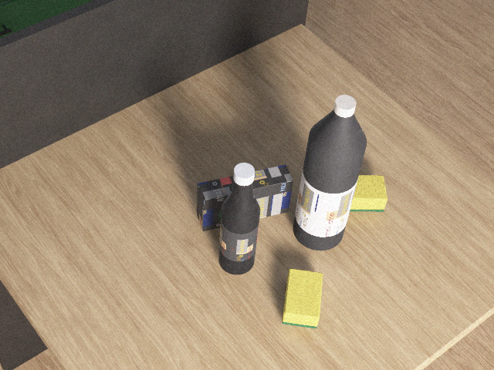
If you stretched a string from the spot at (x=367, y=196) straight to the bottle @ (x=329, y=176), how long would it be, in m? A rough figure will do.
about 0.2 metres

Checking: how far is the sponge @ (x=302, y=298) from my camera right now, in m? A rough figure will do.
about 1.3 metres

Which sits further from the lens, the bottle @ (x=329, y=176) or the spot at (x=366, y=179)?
the spot at (x=366, y=179)

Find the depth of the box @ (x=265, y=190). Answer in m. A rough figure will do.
about 1.4 metres

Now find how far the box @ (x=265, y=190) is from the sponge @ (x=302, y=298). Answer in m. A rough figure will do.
about 0.2 metres

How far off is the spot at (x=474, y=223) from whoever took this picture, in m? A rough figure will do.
about 1.4 metres

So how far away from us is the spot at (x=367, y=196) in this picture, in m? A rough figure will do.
about 1.4 metres

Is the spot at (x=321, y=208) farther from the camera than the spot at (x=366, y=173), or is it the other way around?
the spot at (x=366, y=173)

